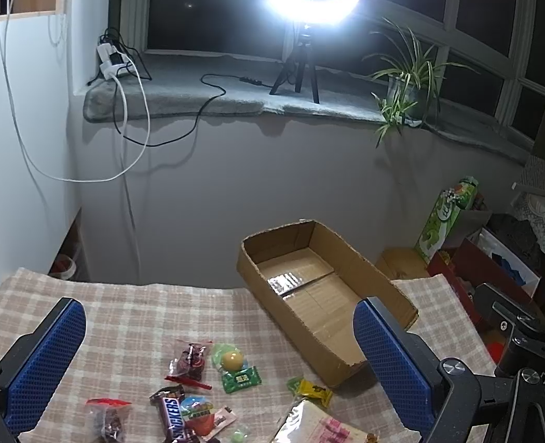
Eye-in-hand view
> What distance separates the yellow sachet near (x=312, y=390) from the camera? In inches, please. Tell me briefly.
The yellow sachet near (x=312, y=390) has a depth from the camera of 14.0 inches.
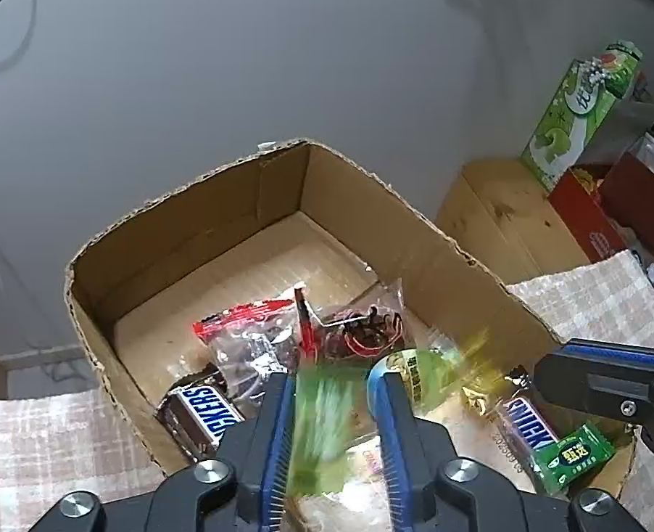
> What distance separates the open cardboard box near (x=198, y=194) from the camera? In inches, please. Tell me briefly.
The open cardboard box near (x=198, y=194) has a depth from the camera of 9.0 inches.
